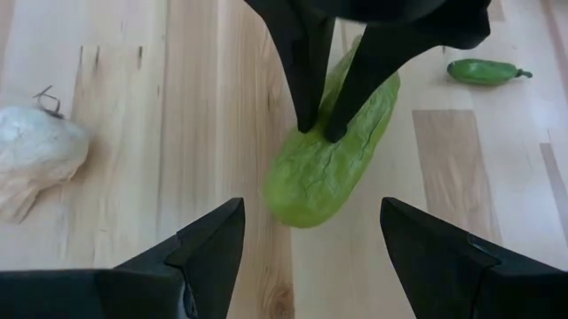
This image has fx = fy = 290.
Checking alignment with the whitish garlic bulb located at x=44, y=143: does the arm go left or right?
left
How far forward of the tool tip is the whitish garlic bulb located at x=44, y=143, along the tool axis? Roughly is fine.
I'd say 3 cm.
